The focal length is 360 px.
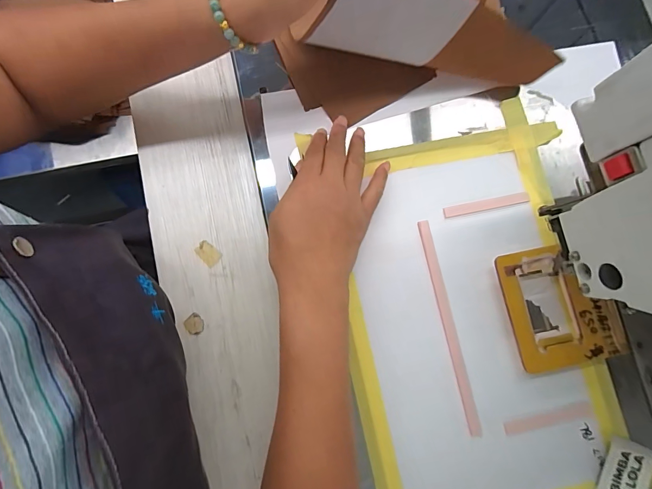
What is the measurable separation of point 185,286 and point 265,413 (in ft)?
0.466

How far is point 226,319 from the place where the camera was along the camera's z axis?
348 mm

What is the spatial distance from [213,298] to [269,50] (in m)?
0.247

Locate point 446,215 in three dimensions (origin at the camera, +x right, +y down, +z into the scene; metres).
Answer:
(0.117, -0.028, 0.364)

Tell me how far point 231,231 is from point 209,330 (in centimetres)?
10.0

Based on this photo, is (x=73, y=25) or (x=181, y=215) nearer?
(x=73, y=25)

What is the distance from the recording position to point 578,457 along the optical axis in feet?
1.108

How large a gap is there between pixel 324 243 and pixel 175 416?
16.1cm

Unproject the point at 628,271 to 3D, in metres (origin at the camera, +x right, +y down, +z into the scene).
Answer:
(0.191, 0.017, 0.240)

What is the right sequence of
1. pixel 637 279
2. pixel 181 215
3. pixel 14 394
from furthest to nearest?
pixel 181 215 → pixel 637 279 → pixel 14 394

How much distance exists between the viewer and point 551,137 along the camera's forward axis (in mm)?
382

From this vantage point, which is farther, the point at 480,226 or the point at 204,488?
the point at 480,226

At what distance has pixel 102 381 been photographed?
0.611ft

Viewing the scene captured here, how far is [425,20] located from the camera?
312mm

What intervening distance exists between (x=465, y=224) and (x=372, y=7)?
209 mm

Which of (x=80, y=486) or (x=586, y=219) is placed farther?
(x=586, y=219)

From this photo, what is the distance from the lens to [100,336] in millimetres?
205

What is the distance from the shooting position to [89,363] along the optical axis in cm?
18.3

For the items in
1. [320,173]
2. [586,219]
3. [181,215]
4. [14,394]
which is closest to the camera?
[14,394]

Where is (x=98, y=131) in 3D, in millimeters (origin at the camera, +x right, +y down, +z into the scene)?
(-389, -193, 605)

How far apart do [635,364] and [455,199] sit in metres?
0.208

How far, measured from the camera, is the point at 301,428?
26.0 centimetres

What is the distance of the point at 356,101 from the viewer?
1.221 feet
